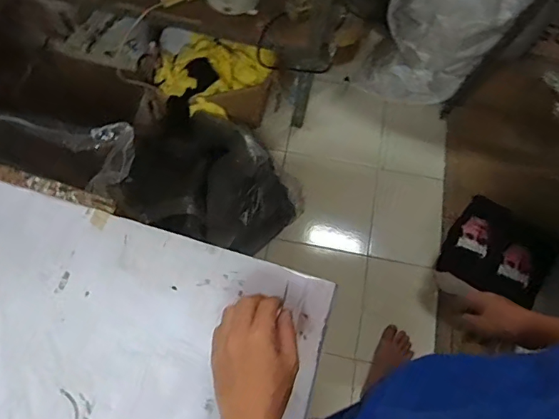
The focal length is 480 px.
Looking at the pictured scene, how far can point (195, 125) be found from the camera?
1374 mm

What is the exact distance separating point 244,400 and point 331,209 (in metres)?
1.110

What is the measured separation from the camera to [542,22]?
1472mm

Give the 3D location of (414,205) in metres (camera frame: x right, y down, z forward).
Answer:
(0.425, -0.012, 1.523)

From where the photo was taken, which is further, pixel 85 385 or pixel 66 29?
pixel 66 29

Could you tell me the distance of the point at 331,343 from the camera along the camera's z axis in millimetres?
1370

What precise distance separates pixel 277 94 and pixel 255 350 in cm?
117.2

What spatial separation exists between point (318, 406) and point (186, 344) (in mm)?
1019

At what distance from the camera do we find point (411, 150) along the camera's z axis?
1.584 meters

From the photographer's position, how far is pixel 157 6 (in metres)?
1.218

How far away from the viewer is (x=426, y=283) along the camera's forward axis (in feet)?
4.695

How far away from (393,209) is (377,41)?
67.1cm

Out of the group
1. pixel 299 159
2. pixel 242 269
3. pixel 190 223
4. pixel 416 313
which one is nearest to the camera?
pixel 242 269

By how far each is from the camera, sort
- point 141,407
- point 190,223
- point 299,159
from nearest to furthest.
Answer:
point 141,407 < point 190,223 < point 299,159

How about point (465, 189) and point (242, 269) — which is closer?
point (242, 269)

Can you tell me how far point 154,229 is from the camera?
0.585 m

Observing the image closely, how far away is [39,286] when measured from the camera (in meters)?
0.551

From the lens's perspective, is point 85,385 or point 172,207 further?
point 172,207

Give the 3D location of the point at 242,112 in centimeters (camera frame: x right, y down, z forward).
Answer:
(-11.0, -28.8, 142.1)

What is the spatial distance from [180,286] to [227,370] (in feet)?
0.446

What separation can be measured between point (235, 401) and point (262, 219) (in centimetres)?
95.4

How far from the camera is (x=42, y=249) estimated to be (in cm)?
56.6

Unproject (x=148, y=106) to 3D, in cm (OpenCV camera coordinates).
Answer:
(-39.1, -30.8, 141.7)
